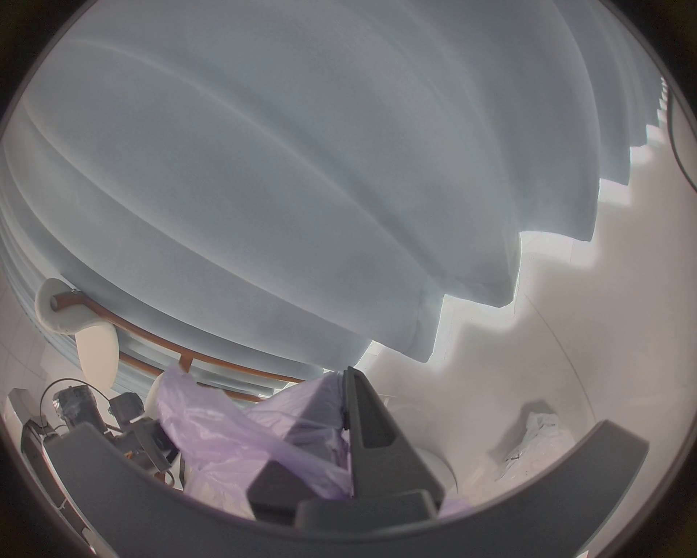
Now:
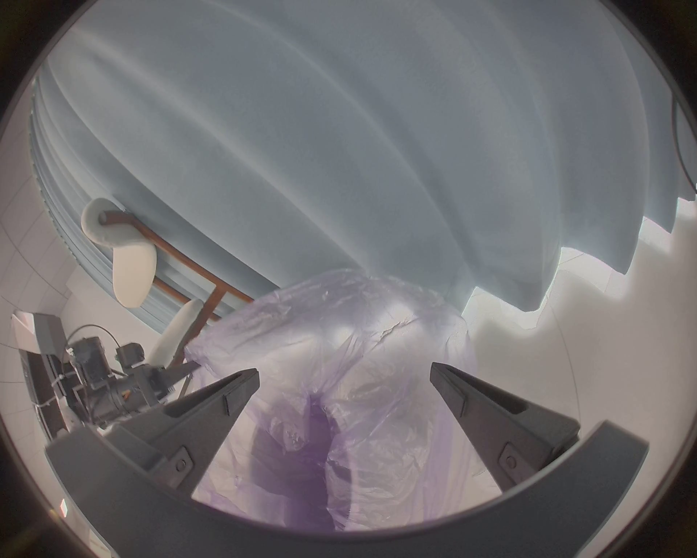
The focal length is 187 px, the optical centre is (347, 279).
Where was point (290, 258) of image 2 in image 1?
[248, 314]
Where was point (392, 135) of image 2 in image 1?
[321, 167]
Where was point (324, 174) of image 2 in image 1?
[252, 231]
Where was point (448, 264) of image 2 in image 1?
[410, 284]
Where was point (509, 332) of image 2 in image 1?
[490, 329]
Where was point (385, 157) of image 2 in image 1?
[317, 193]
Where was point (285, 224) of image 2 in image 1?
[234, 281]
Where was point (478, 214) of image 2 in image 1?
[429, 230]
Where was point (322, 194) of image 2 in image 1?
[255, 254]
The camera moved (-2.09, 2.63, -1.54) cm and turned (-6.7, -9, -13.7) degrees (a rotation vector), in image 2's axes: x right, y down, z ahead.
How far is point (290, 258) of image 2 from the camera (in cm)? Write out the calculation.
Same point in image 1: (248, 314)
Lens distortion: too large to triangulate
Depth by eye ≈ 33.2 cm
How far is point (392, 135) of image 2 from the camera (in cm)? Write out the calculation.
Same point in image 1: (321, 167)
Lens distortion: too large to triangulate
Depth by eye ≈ 16.8 cm
